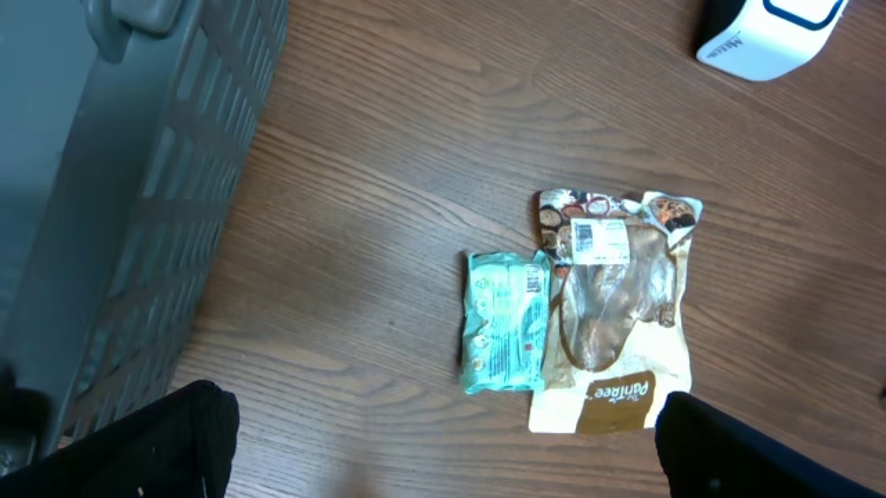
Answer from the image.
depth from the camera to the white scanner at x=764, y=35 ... 37.9 cm
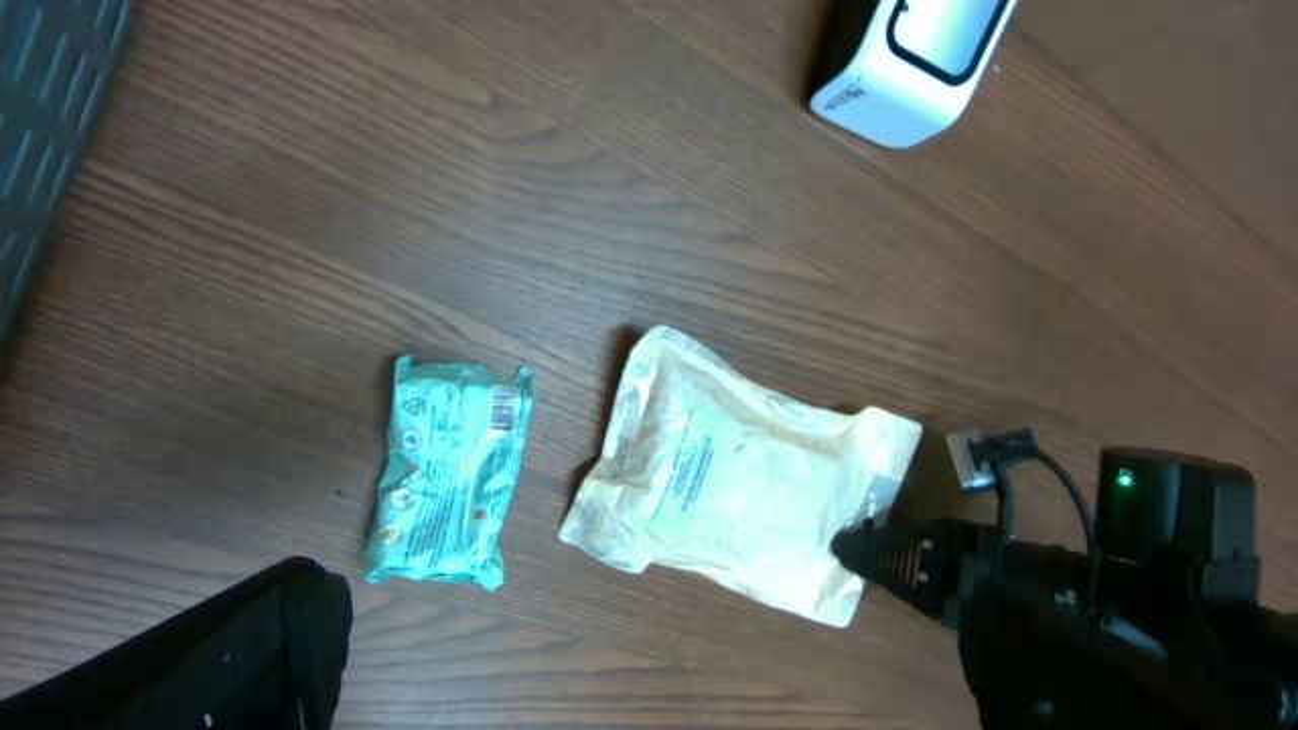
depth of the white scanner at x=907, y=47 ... 39.6 cm
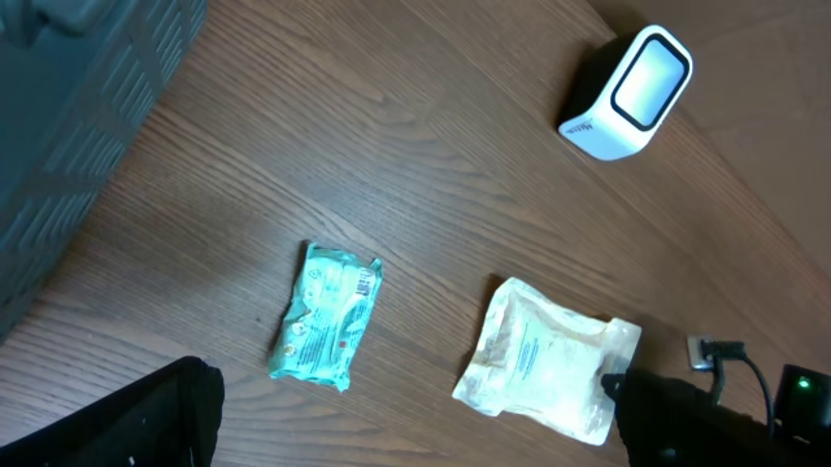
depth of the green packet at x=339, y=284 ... 37.6 cm
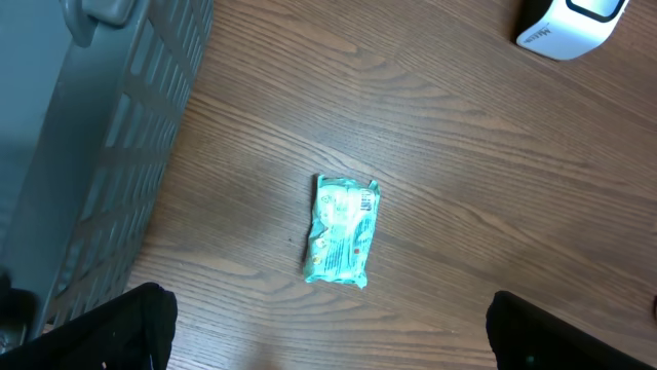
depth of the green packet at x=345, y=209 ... 37.6 cm
